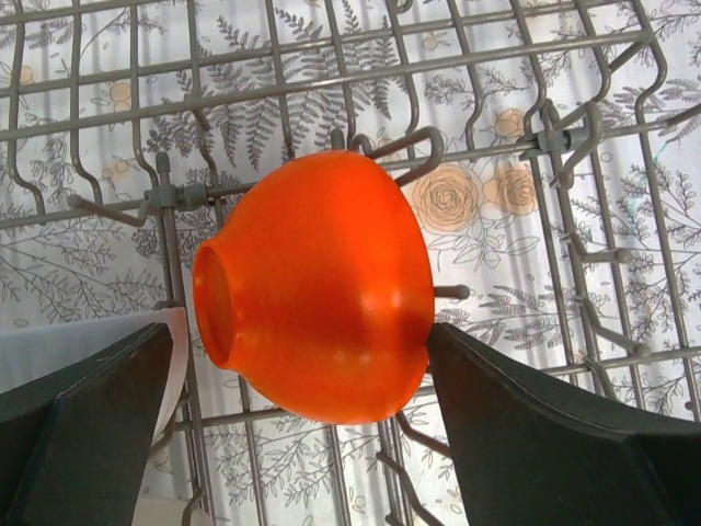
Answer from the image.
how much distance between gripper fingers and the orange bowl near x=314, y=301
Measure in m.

0.010 m

